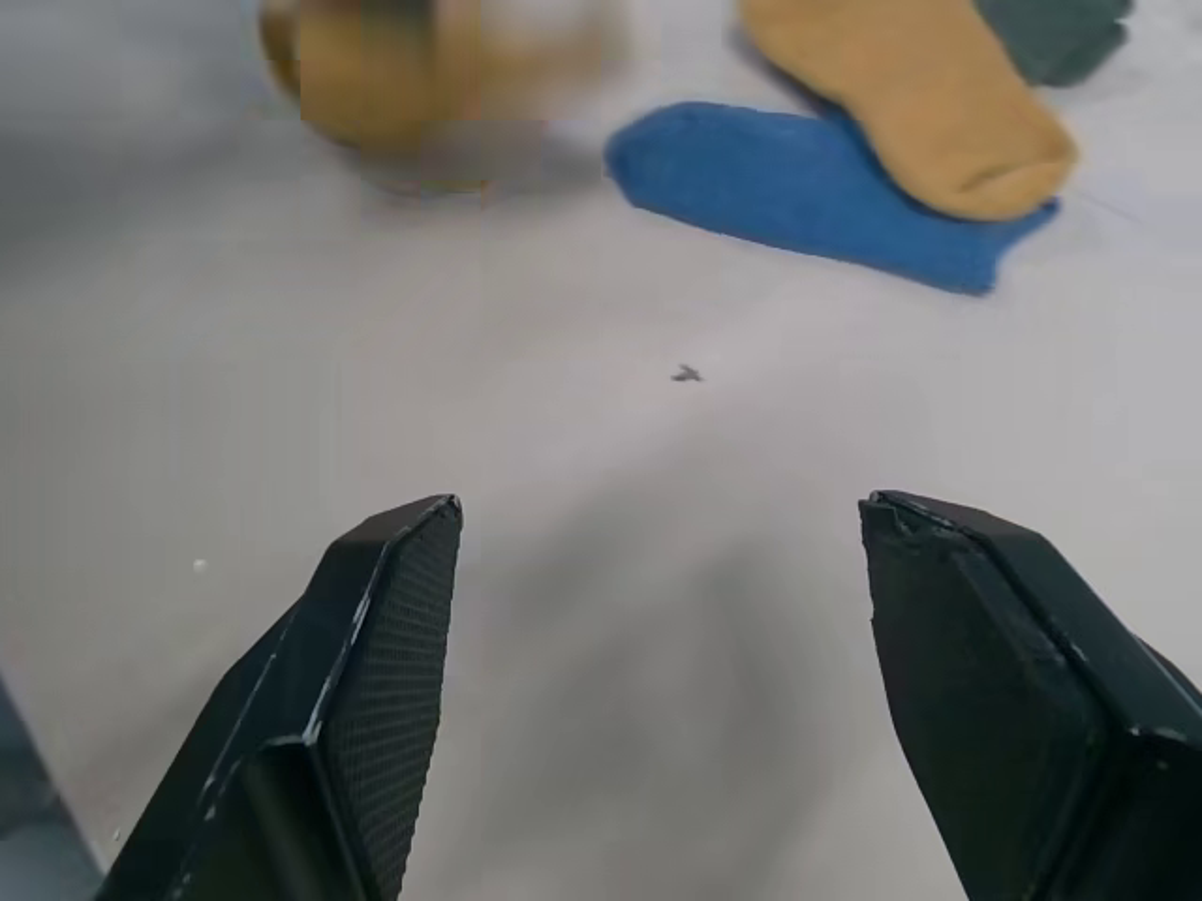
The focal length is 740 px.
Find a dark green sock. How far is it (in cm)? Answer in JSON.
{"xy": [1058, 38], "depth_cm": 32.8}
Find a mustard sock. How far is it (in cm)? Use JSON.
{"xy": [921, 70], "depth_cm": 29.1}
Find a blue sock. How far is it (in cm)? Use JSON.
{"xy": [778, 179], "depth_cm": 26.9}
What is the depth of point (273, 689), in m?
0.062
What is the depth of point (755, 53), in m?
0.334
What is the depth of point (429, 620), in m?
0.086
